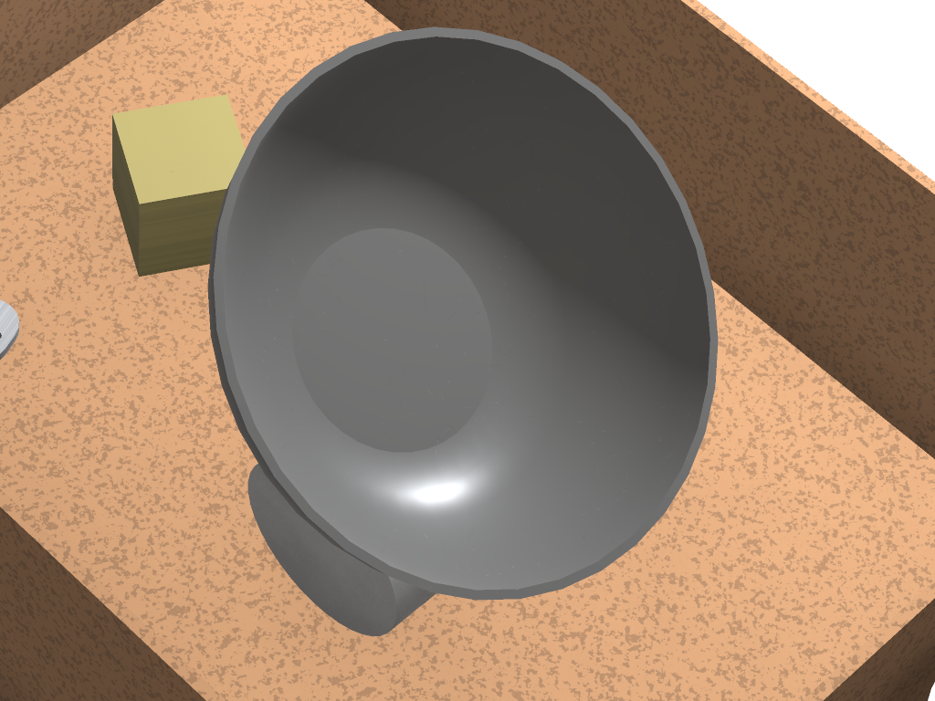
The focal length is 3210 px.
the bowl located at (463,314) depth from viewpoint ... 1.017 meters
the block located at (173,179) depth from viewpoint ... 1.097 meters
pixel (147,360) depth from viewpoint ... 1.101 meters
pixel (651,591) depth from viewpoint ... 1.064 meters
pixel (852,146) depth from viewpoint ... 1.040 meters
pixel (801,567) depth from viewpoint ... 1.075 meters
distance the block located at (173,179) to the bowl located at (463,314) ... 0.135 meters
